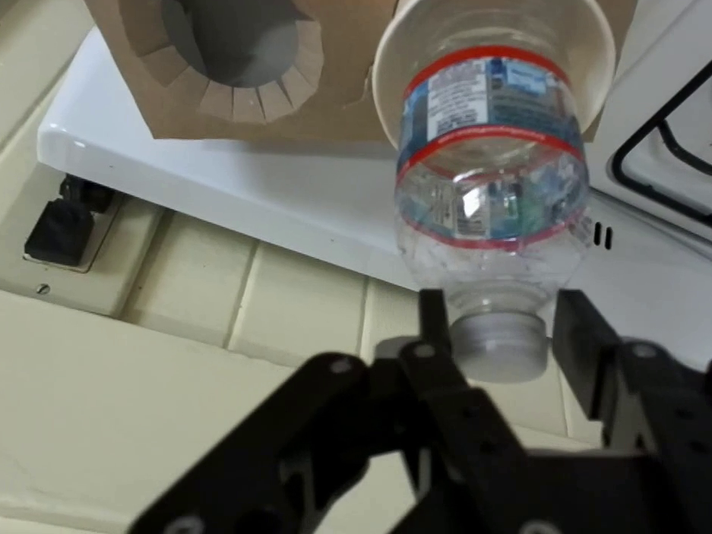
is the paper coffee cup at <594, 69> more distant from the lens than the spot at pixel <228, 299>
Write 1 for yes and 0 for no.
0
is the spot at pixel <706, 213> more distant from the lens than the spot at pixel <628, 92>
Write 1 for yes and 0 for no.
1
is the spot at pixel <492, 227> more distant from the lens than the spot at pixel <315, 272>
Write 1 for yes and 0 for no.
0
is the spot at pixel <86, 398> more distant from the lens than the spot at pixel <41, 64>
Write 1 for yes and 0 for no.
0
